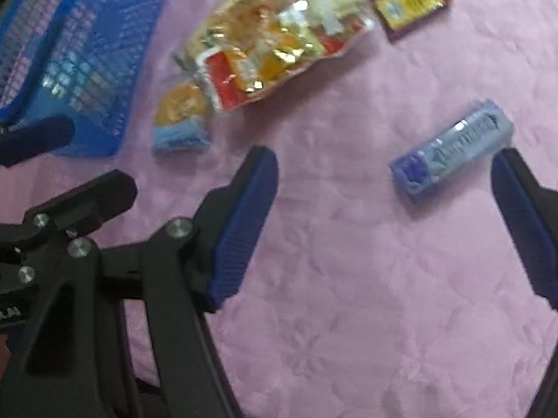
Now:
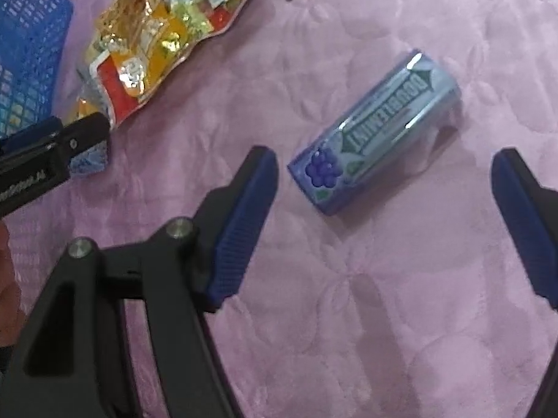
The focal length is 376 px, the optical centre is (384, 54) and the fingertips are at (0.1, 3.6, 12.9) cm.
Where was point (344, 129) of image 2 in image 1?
[435, 145]
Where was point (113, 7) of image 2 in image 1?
[224, 10]
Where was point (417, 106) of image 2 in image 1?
[487, 138]
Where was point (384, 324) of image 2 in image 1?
[438, 290]
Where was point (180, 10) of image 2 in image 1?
[294, 30]
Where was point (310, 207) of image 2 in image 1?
[395, 198]
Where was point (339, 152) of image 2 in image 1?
[430, 160]
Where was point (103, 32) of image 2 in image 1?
[213, 30]
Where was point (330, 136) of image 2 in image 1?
[423, 149]
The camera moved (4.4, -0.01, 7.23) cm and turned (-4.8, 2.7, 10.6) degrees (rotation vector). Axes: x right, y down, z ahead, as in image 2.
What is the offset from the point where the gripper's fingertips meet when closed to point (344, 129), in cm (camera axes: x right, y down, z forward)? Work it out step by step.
Match in image 1: (435, 145)
Lens distortion: small
Corrected for the turn = (435, 145) rotated by (4.8, -2.7, -10.6) degrees = (429, 103)
Parallax in x = 429 - 344 = 85 px
Pixels from centre = 429 - 384 = 45 px
Depth = (focal length * move right - pixels from centre * move ahead) / parallax = (376 * 4.4 - 45 * 7.23) / 85 = (1654.4 - 325.35) / 85 = 1329.05 / 85 = 15.6 cm
Right of the camera = (x - centre x) * depth / focal length = (344 - 384) * 15.6 / 376 = -1.7 cm
Down from the camera = (y - centre y) * depth / focal length = (129 - 54) * 15.6 / 376 = 3.1 cm
Offset = (right, down, depth) - fingertips = (-1.7, 3.1, 15.6) - (0.1, 3.6, 12.9) = (-1.8, -0.5, 2.7) cm
Would closing now pinch that exact spot? no
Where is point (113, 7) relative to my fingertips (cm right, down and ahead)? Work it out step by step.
Match in image 1: (224, 10)
Lens distortion: too large to triangulate
Estimated depth ≈ 23.3 cm
Right of the camera ≈ -21.0 cm
Down from the camera ≈ -3.7 cm
Offset = (right, down, depth) - fingertips = (-21.0, -3.7, 23.3) - (0.1, 3.6, 12.9) = (-21.1, -7.3, 10.4) cm
Would closing now pinch that exact spot? no
